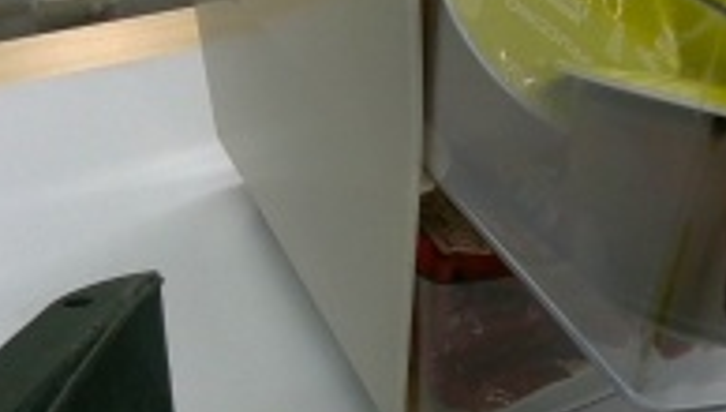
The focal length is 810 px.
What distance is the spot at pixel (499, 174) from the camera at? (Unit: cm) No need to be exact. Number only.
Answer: 14
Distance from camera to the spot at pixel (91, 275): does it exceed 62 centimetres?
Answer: no
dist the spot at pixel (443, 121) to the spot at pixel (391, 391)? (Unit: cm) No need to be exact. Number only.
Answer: 8
